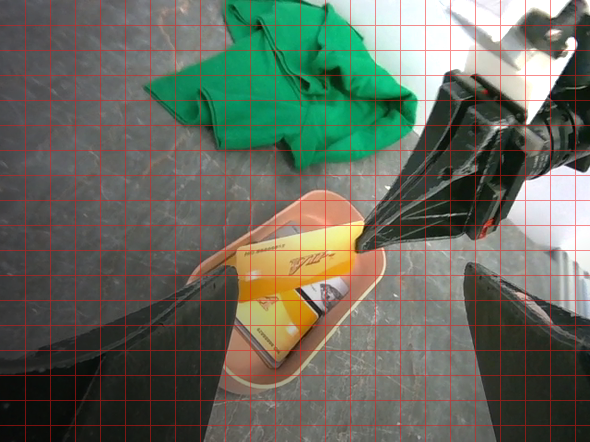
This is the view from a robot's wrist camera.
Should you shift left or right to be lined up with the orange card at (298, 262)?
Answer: left
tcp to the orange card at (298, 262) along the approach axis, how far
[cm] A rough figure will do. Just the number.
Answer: 6
